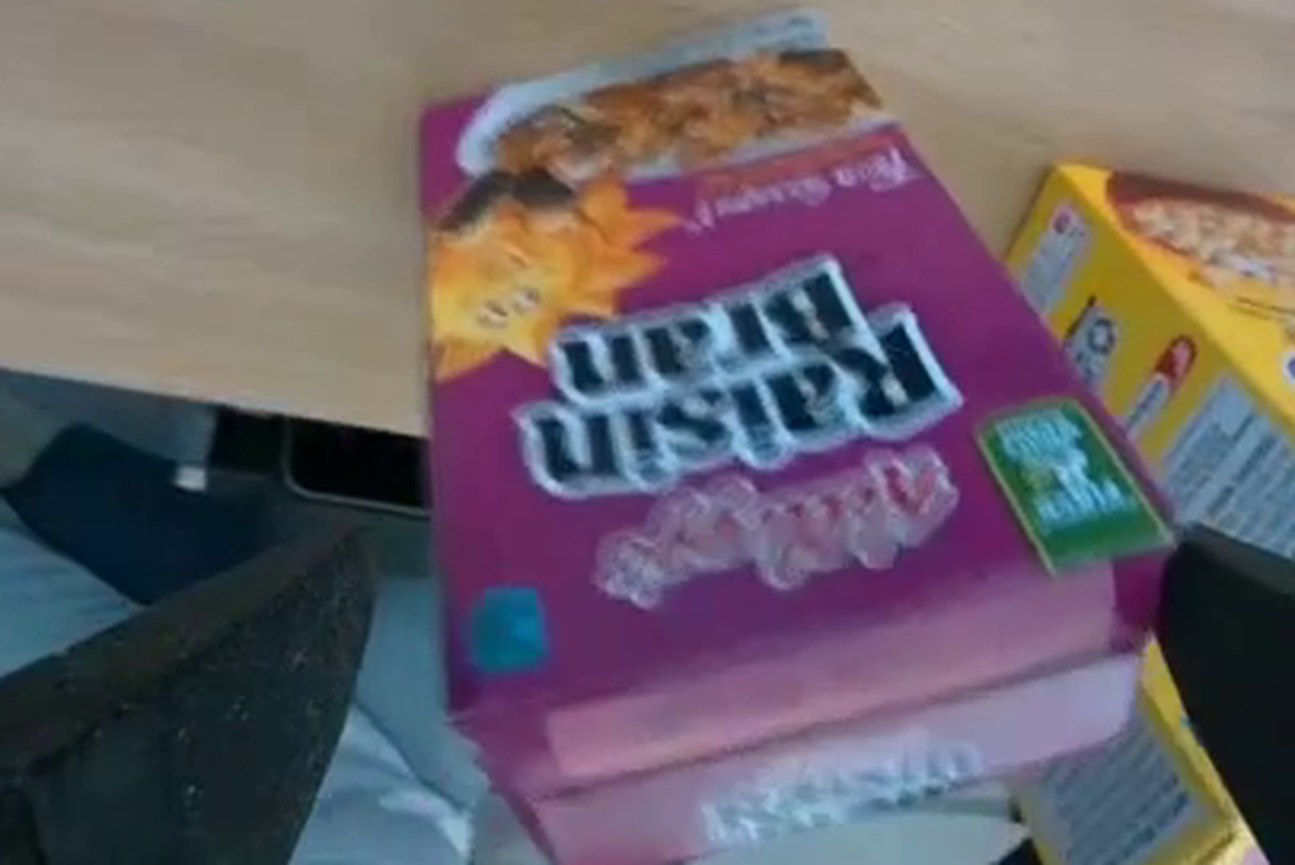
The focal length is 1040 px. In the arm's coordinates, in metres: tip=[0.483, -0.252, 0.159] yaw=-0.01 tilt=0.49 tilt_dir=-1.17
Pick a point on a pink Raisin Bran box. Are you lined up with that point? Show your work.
Pink Raisin Bran box: pixel (757, 410)
Going straight down, the gripper lands at: (767, 567)
Offset right in the image: about 0.003 m
Offset up in the image: about 0.006 m
Image right, in the arm's axes = (cos(yaw), sin(yaw)) = (cos(-0.01), sin(-0.01)) = (1.000, -0.010)
Image up, in the arm's axes = (-sin(yaw), cos(yaw)) = (0.010, 1.000)
Move = offset right * image right + offset up * image up = 0.003 * (1.000, -0.010) + 0.006 * (0.010, 1.000) = (0.003, 0.006) m
Target = tip + move = (0.483, -0.252) + (0.003, 0.006) = (0.486, -0.246) m
Length of the move = sqrt(0.003^2 + 0.006^2) = 0.007 m
Lined up (within 0.02 m)? 0.007 < 0.02, so yes
